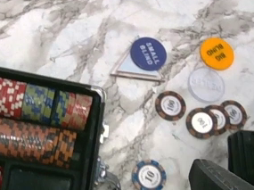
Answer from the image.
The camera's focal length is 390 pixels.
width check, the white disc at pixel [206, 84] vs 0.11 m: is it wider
no

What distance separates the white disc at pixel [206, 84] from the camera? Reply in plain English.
From the viewpoint of this photo, the white disc at pixel [206, 84] is 0.510 m away.

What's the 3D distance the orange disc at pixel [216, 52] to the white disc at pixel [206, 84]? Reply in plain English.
Straight-line distance, the orange disc at pixel [216, 52] to the white disc at pixel [206, 84]: 0.053 m.

